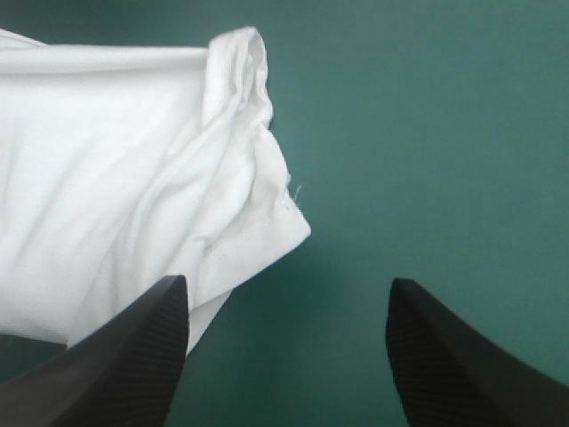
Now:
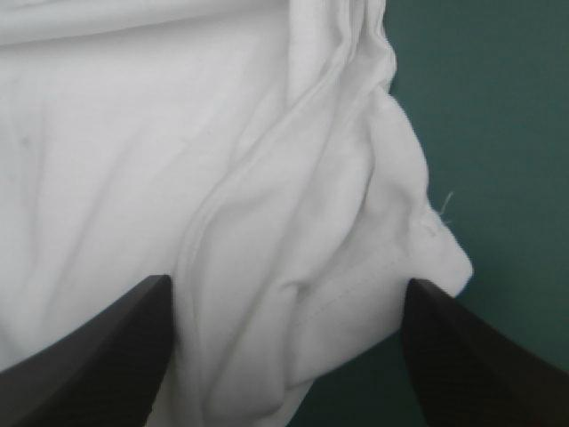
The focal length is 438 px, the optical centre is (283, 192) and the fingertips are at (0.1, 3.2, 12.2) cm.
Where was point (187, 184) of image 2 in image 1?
[126, 176]
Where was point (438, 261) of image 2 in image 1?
[290, 224]
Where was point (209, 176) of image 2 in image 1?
[143, 173]
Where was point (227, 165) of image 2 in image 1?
[157, 166]
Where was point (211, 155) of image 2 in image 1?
[144, 157]
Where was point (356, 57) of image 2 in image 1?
[248, 105]
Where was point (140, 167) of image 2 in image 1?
[89, 164]
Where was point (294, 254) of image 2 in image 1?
[203, 219]
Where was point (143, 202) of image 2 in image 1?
[91, 188]
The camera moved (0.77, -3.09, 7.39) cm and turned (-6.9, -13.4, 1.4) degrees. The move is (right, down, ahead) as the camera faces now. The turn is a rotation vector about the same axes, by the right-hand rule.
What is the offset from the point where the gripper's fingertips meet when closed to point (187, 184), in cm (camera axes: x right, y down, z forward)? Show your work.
In image 1: (126, 176)
Lens distortion: small
With the camera's turn undone = (126, 176) rotated by (6.9, 13.4, -1.4) degrees = (233, 127)
Shift in y = 127 - 184 = -57 px
Pixels from centre = 127 - 192 = -65 px
Depth = (focal length · move down - pixels from centre · move ahead) / shift = (438 · (-3.09) - (-65) · 7.39) / (-57) = (-1353.42 - (-480.35)) / (-57) = -873.07 / (-57) = 15.3 cm
Right of the camera = (x - centre x) · depth / focal length = (187 - 283) · 15.3 / 438 = -3.4 cm
Down from the camera = (y - centre y) · depth / focal length = (184 - 192) · 15.3 / 438 = -0.3 cm
From the fingertips = (right, down, depth) - fingertips = (-3.4, -0.3, 15.3) - (0.1, 3.2, 12.2) = (-3.5, -3.5, 3.1) cm
If I closed now, would that point be between the fingertips? no
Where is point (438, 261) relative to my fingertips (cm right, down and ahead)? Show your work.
In image 1: (290, 224)
Lens distortion: small
With the camera's turn undone = (290, 224) rotated by (6.9, 13.4, -1.4) degrees = (395, 170)
Shift in y = 170 - 261 = -91 px
Pixels from centre = 170 - 192 = -22 px
Depth = (focal length · move down - pixels from centre · move ahead) / shift = (438 · (-3.09) - (-22) · 7.39) / (-91) = (-1353.42 - (-162.58)) / (-91) = -1190.84 / (-91) = 13.1 cm
Right of the camera = (x - centre x) · depth / focal length = (438 - 283) · 13.1 / 438 = 4.6 cm
Down from the camera = (y - centre y) · depth / focal length = (261 - 192) · 13.1 / 438 = 2.1 cm
From the fingertips = (right, down, depth) - fingertips = (4.6, 2.1, 13.1) - (0.1, 3.2, 12.2) = (4.5, -1.1, 0.9) cm
If I closed now, would that point be between the fingertips? maybe
